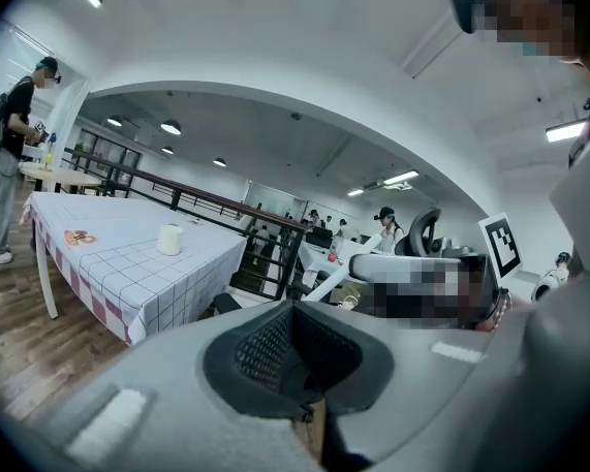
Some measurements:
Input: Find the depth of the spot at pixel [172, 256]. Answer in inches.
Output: I'd say 18.2 inches.
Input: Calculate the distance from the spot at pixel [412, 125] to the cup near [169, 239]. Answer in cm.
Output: About 236.9 centimetres, straight-line.
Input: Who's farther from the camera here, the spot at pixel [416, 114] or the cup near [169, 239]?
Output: The spot at pixel [416, 114] sits farther back.
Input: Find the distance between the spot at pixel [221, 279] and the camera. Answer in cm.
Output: Its depth is about 82.2 centimetres.
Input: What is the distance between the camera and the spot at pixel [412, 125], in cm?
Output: Approximately 131.0 centimetres.
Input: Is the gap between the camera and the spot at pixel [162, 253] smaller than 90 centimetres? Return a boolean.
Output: True
